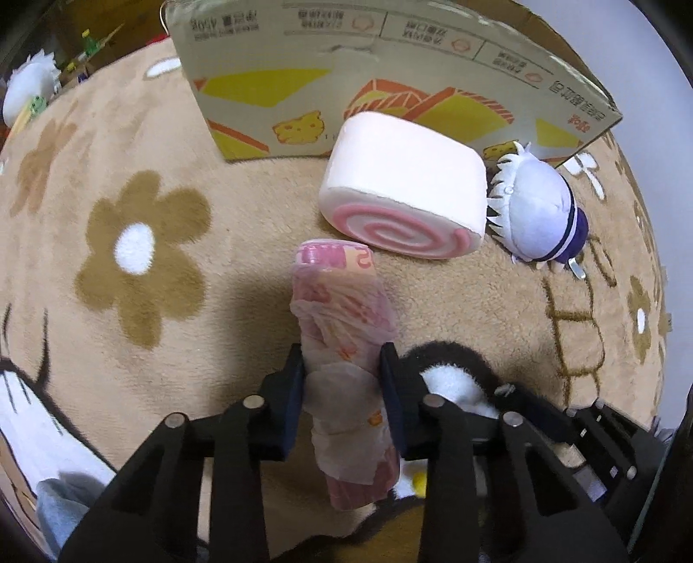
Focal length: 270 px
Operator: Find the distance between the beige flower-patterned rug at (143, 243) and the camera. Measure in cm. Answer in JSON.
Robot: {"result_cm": 13.0}
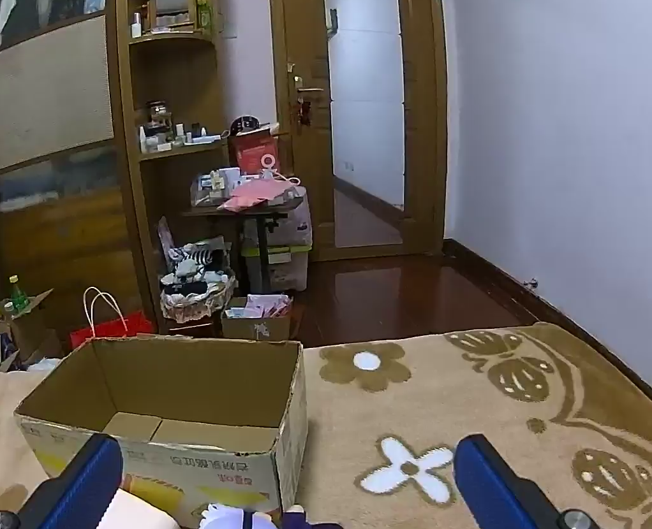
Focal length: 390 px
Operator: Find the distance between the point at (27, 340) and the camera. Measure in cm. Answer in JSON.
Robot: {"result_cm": 98.5}
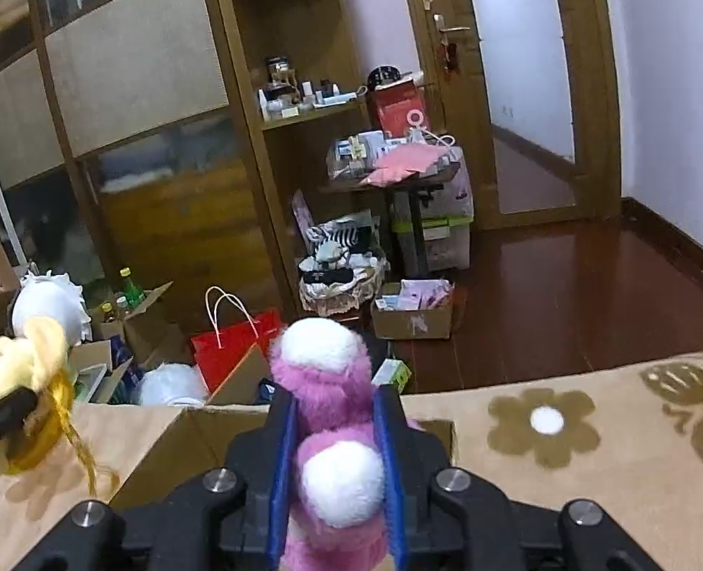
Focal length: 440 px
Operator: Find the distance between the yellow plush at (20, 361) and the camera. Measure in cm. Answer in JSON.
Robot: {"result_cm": 18.7}
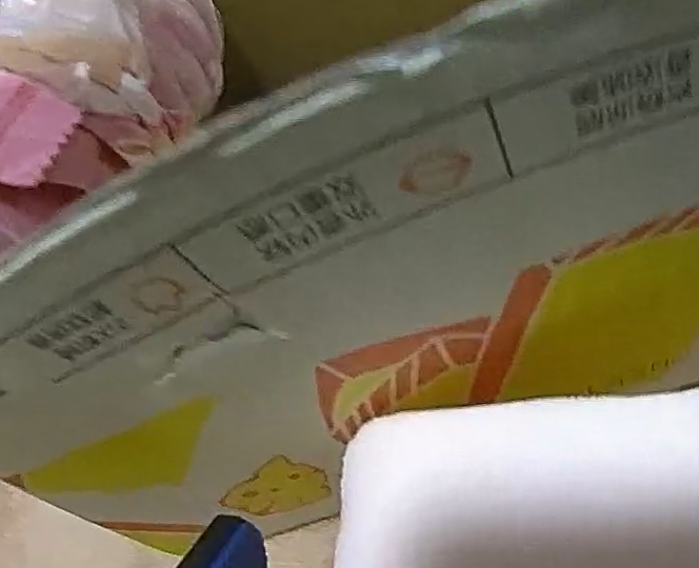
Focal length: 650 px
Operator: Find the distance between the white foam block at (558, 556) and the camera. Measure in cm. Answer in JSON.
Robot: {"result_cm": 8.8}
